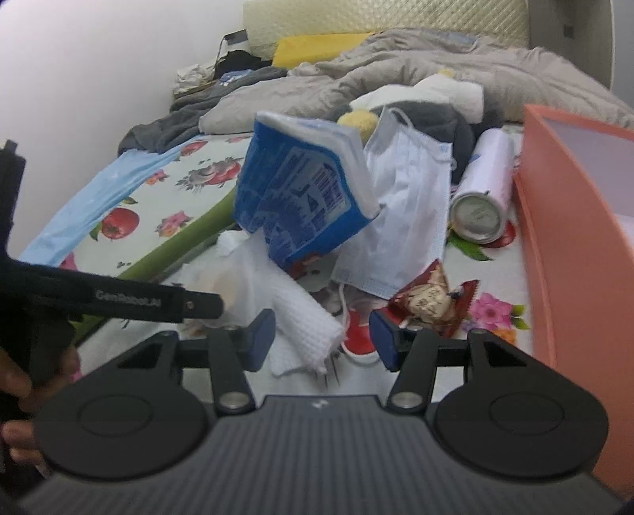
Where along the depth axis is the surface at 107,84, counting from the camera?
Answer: 41.8 in
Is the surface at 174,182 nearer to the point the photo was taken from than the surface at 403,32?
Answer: yep
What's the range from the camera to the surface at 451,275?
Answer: 9.3 in
